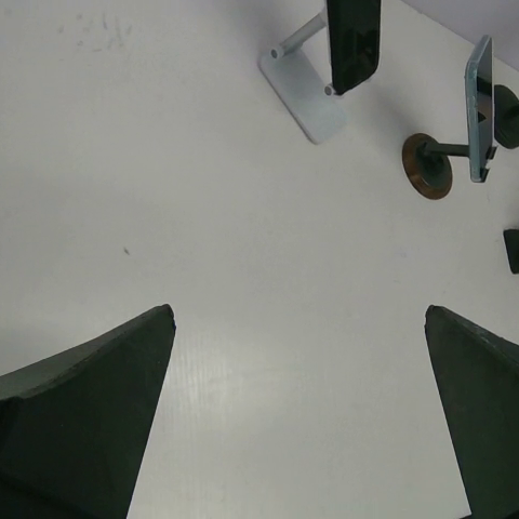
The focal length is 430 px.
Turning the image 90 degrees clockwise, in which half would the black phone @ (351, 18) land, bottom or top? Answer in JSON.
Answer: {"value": "bottom"}
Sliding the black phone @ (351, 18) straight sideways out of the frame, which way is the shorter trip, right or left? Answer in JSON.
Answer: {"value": "right"}
